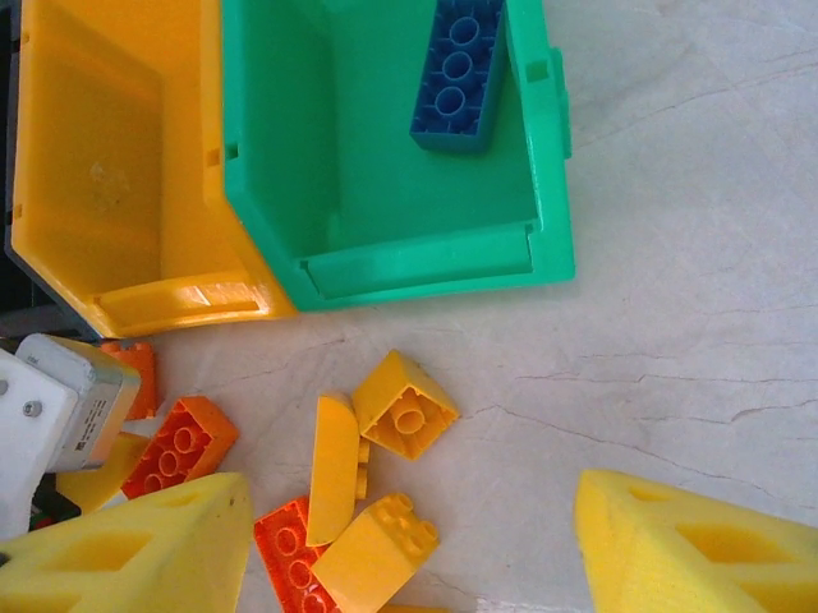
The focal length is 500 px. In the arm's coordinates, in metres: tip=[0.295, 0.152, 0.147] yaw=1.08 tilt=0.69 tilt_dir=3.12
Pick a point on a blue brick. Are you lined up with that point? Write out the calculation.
Blue brick: pixel (458, 70)
Spot straight below the gripper: (518, 431)
Offset right in the image ~ -0.016 m
Offset up in the image ~ 0.160 m
Image right, in the arm's axes = (cos(yaw), sin(yaw)) = (cos(1.08), sin(1.08)) = (0.471, 0.882)
Image up, in the arm's axes = (-sin(yaw), cos(yaw)) = (-0.882, 0.471)
Move = offset right * image right + offset up * image up = -0.016 * (0.471, 0.882) + 0.160 * (-0.882, 0.471) = (-0.149, 0.061) m
Goal = tip + move = (0.295, 0.152) + (-0.149, 0.061) = (0.146, 0.213) m
Distance to move = sqrt((-0.149)**2 + 0.061**2) = 0.161 m
Lined up (within 0.02 m)? 0.161 >= 0.02, so no
